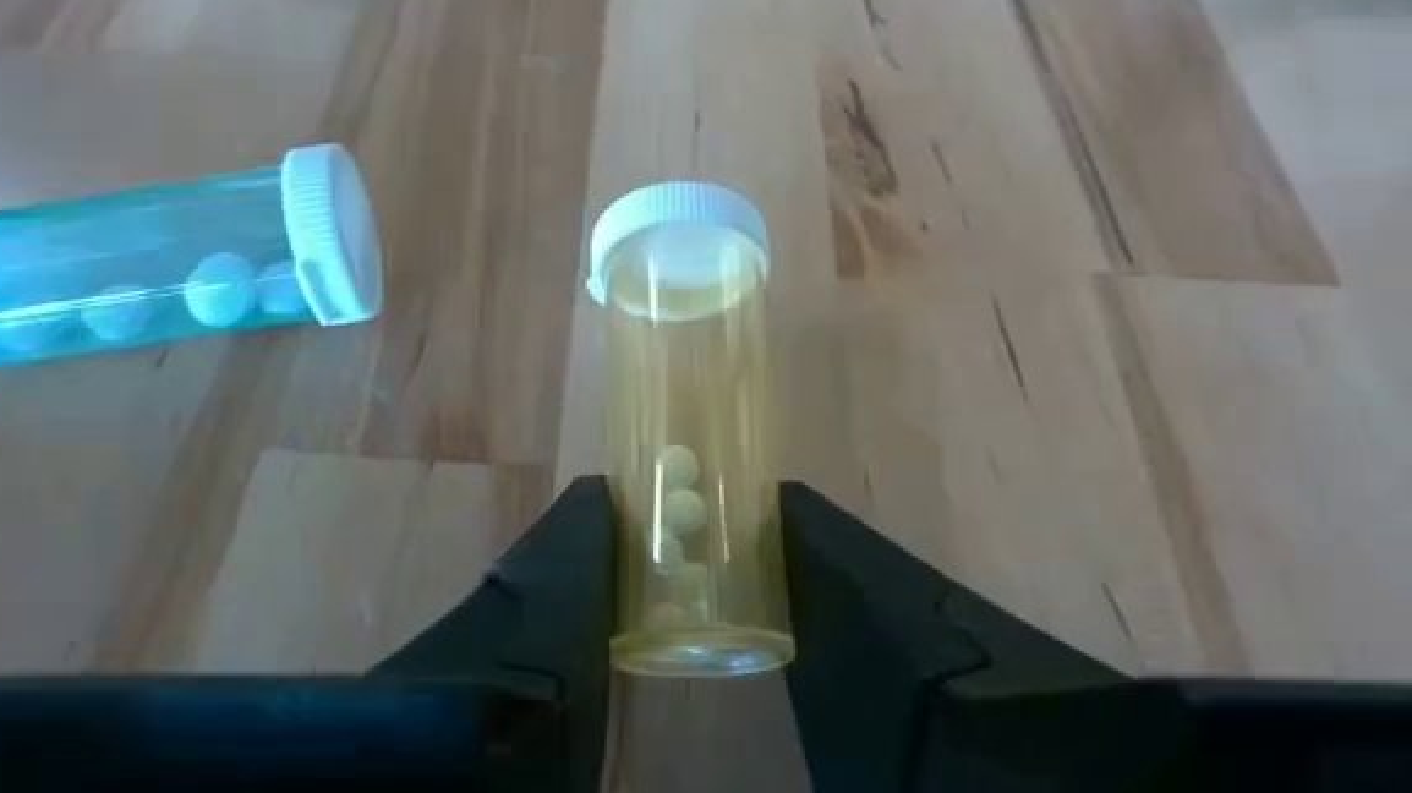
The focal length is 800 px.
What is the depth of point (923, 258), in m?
0.13
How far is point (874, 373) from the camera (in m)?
0.12
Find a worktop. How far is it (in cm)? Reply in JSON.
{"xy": [1021, 500], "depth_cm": 10.8}
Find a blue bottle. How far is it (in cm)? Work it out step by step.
Location: (126, 268)
Opposite edges: (121, 191), (141, 346)
Span in pixels = √((141 − 121)² + (346 − 191)²) = 156 px
True span ≈ 2.2 cm
Distance from the camera = focal length × true span / span in pixels = 800 × 2.2 / 156 = 11.3 cm
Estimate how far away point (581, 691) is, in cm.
6.5
